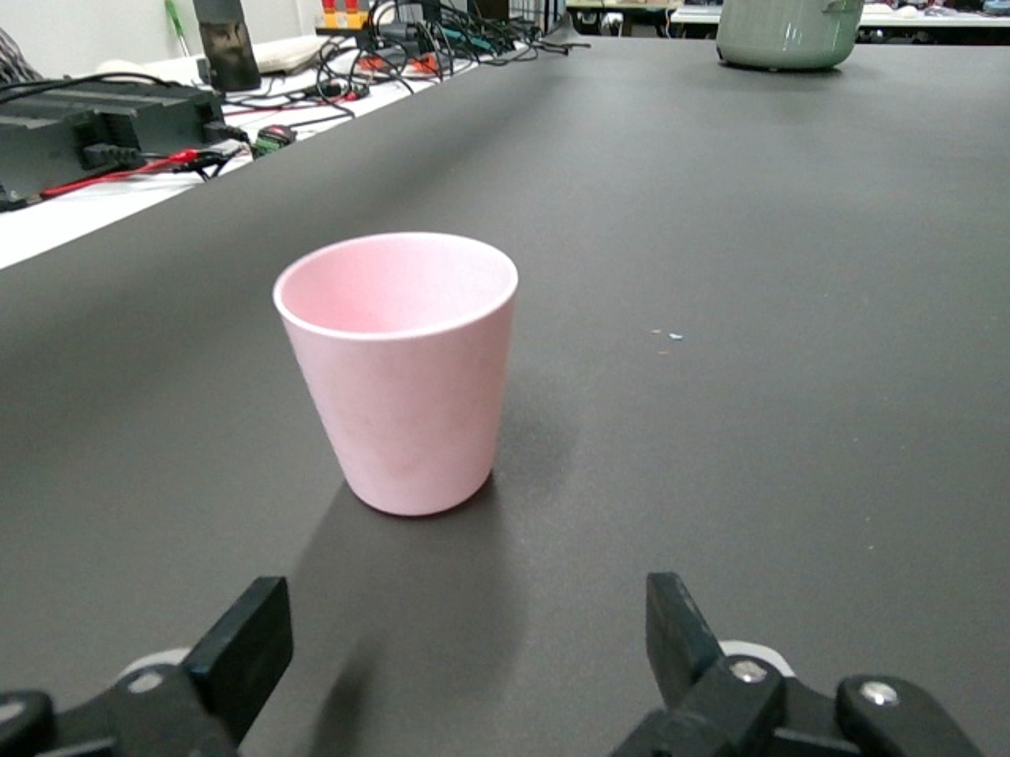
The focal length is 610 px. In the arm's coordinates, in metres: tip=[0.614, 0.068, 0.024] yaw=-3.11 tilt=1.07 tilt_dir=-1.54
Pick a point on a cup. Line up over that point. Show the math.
Cup: at (398, 319)
Spot straight below the gripper: (475, 658)
Offset right in the picture ≈ -0.031 m
Offset up in the picture ≈ 0.105 m
Picture right, in the arm's axes = (cos(yaw), sin(yaw)) = (cos(-3.11), sin(-3.11)) = (-1.000, -0.032)
Picture up, in the arm's axes = (-sin(yaw), cos(yaw)) = (0.032, -1.000)
Move = offset right × picture right + offset up × picture up = -0.031 × (-1.000, -0.032) + 0.105 × (0.032, -1.000) = (0.034, -0.104) m
New position = tip + move = (0.614, 0.068) + (0.034, -0.104) = (0.648, -0.036) m
Distance to move = √(0.034² + (-0.104)²) = 0.109 m
Already lined up (within 0.02 m)? 0.109 ≥ 0.02, so no
